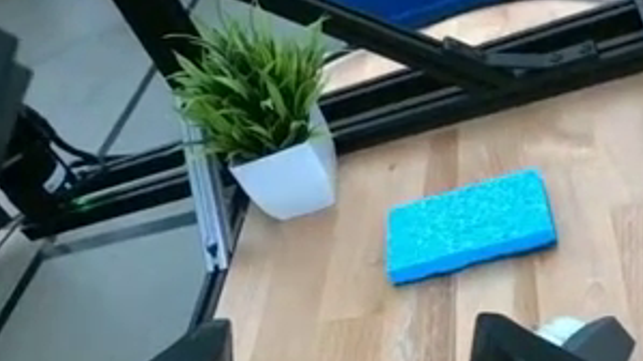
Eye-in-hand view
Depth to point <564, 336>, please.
33.2 cm
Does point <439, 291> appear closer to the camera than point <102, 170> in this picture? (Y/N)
Y
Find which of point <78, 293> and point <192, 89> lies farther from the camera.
point <78, 293>
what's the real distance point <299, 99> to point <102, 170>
32.2 cm
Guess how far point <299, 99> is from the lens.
48.8 cm
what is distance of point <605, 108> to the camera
49.9 cm
